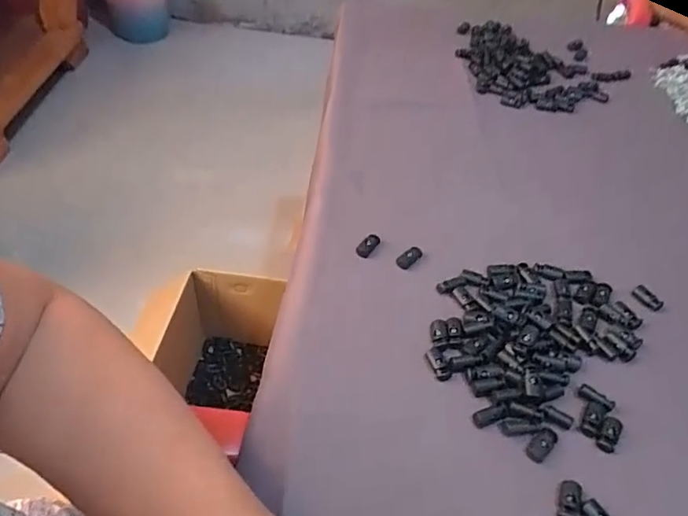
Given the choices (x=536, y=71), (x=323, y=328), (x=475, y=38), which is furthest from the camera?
(x=475, y=38)

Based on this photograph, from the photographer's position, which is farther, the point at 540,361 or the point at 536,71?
the point at 536,71

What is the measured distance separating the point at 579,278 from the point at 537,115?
0.246 m

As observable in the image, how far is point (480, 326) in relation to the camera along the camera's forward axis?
367 millimetres

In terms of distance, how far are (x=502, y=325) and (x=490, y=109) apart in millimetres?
307

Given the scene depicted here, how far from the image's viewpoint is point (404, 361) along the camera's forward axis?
389 mm

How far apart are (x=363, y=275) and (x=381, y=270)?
14 millimetres

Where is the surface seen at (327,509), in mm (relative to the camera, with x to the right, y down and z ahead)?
(-13, 199, 435)

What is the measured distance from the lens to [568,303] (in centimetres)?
39.1

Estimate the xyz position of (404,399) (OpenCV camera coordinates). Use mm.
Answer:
(44, 104, 403)

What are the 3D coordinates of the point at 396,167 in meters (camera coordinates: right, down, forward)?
(0.047, -0.081, 0.496)

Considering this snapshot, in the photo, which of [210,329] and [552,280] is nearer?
[552,280]

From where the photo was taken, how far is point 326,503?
434 mm

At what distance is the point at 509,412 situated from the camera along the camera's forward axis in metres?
0.327

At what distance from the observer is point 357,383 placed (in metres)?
0.395

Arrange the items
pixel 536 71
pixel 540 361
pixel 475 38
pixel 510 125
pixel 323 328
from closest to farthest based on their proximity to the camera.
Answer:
pixel 540 361
pixel 323 328
pixel 510 125
pixel 536 71
pixel 475 38

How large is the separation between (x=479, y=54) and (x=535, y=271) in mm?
358

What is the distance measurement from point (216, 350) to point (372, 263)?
0.634m

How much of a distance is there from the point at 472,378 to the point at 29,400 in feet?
0.807

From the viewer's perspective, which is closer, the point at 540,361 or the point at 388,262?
the point at 540,361

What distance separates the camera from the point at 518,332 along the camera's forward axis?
0.363 metres

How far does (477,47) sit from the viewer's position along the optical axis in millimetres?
676

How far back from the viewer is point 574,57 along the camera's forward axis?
2.188 ft
